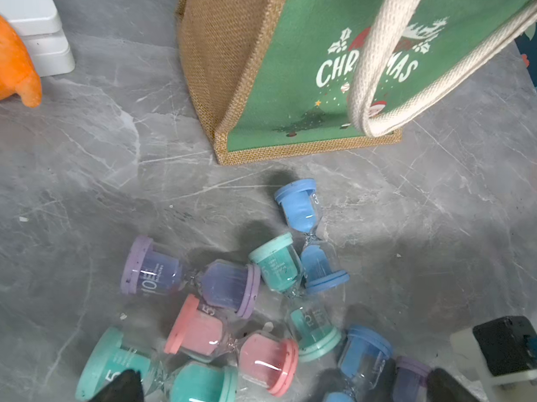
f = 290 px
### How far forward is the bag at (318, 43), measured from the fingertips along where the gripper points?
Around 6.5 in forward.

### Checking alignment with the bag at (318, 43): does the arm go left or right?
Confirmed: right.

